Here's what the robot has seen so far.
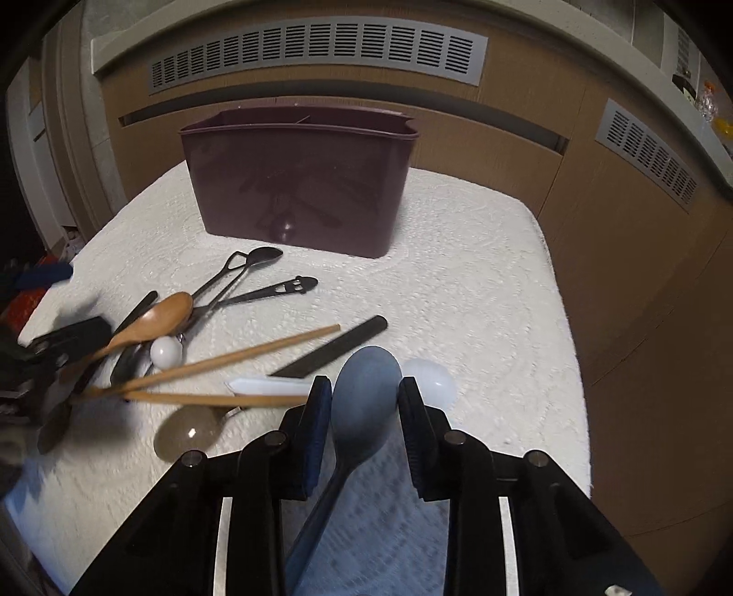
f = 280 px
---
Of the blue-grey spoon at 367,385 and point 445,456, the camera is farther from the blue-grey spoon at 367,385.
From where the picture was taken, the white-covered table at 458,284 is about 22 centimeters away.
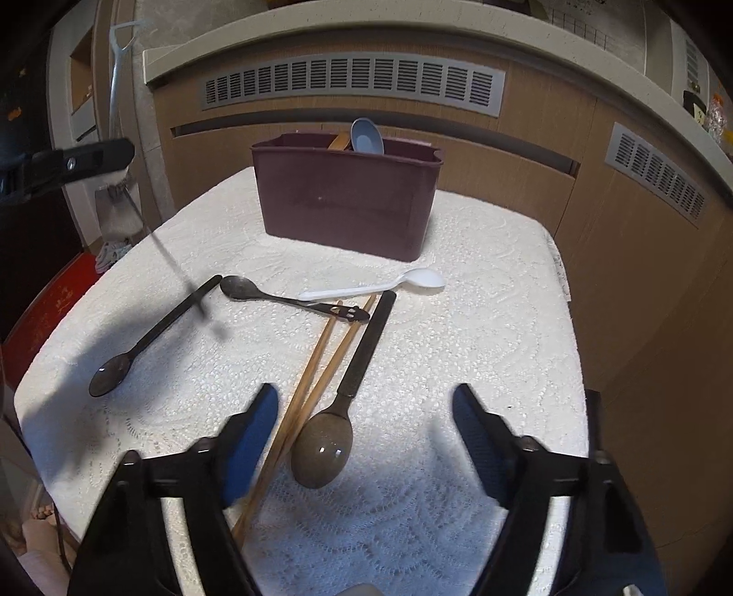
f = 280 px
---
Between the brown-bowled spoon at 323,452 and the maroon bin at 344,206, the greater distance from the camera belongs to the maroon bin.
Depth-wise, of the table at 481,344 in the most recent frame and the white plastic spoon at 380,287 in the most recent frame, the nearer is the table.
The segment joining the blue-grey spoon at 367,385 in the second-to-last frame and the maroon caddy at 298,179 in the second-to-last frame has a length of 15 centimeters.
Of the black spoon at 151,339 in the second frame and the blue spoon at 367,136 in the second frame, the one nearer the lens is the black spoon.
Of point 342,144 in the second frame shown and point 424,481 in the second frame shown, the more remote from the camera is point 342,144 in the second frame shown.
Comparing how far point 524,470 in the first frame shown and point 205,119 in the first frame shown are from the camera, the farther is point 205,119 in the first frame shown.
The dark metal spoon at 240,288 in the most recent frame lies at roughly 23 centimeters from the camera.
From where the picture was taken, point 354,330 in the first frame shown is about 18 centimeters away.
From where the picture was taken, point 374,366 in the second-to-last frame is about 12 centimeters away.
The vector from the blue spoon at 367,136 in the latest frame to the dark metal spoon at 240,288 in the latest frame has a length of 19 centimeters.
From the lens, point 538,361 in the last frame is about 20 centimeters away.
